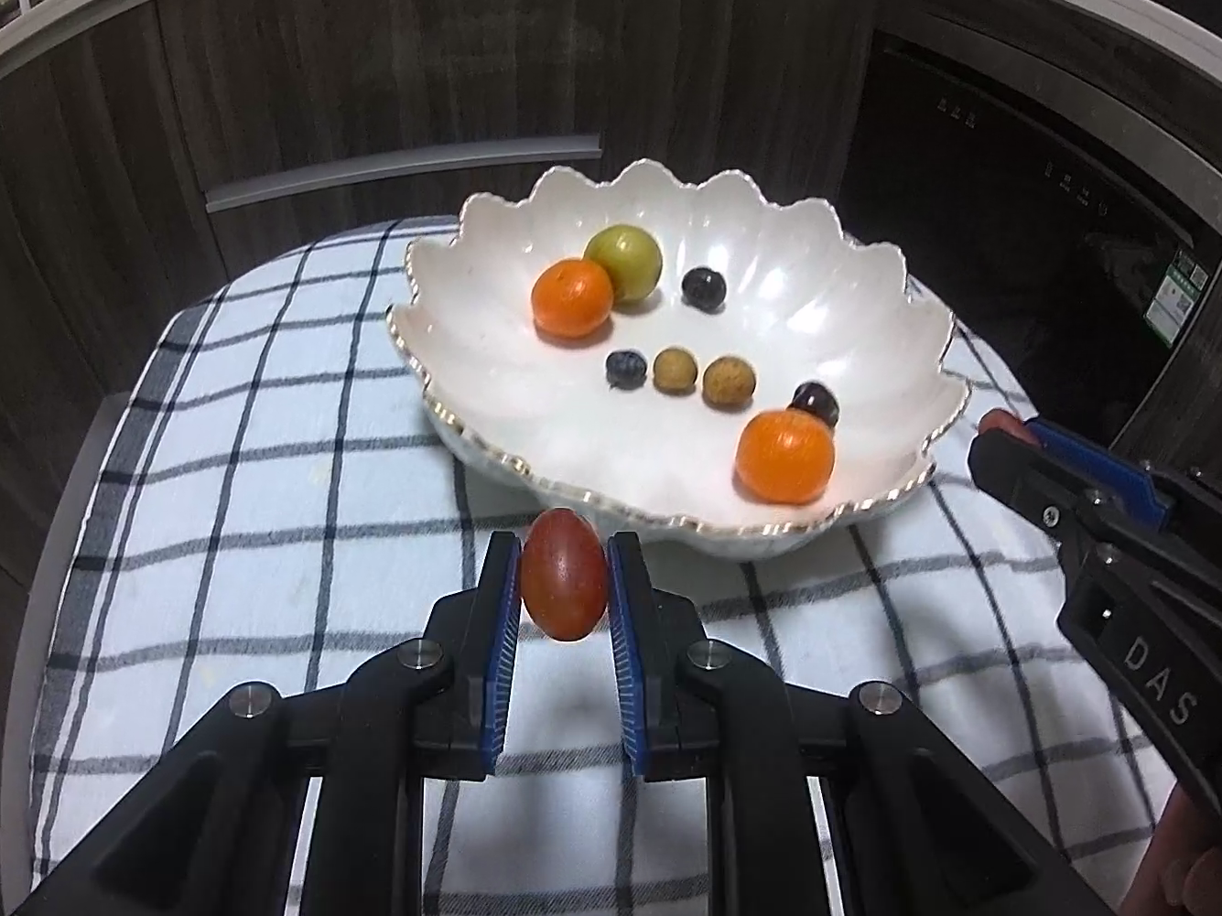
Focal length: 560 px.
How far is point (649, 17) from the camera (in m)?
0.601
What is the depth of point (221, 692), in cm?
17.4
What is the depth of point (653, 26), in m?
0.610
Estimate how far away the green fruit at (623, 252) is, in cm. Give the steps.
Actual size ~ 4.6 cm
Opposite edges: (606, 227), (650, 293)
Size in pixels = sqrt((650 - 606)**2 + (293 - 227)**2) = 79 px
Distance = focal length * actual size / size in pixels = 560 * 4.6 / 79 = 32.6 cm
